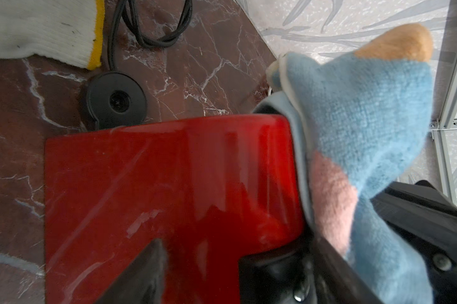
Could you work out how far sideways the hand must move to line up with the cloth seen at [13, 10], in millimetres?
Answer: Maybe 173 mm to the left.
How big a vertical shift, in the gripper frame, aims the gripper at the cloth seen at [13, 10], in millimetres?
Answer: Just 90 mm up.
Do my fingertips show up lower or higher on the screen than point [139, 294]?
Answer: In the image, the fingertips appear higher than point [139, 294].
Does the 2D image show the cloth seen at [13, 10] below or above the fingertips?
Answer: In the 2D image, the cloth seen at [13, 10] is above the fingertips.
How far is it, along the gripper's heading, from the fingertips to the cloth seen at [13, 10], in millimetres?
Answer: 122 mm from the fingertips.
